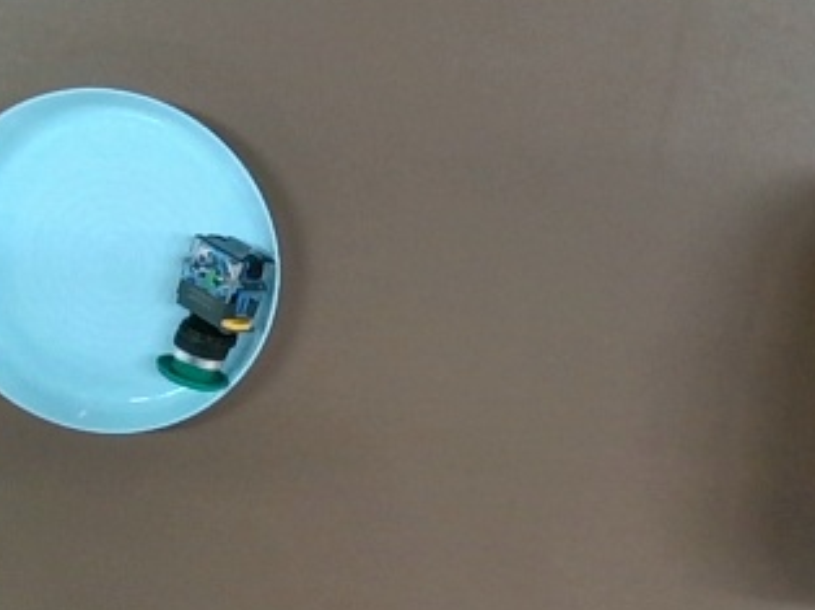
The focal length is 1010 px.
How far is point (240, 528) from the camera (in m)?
0.585
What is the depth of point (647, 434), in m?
0.580
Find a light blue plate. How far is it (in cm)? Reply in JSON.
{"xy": [71, 206], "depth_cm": 54.0}
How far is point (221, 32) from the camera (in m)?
0.524
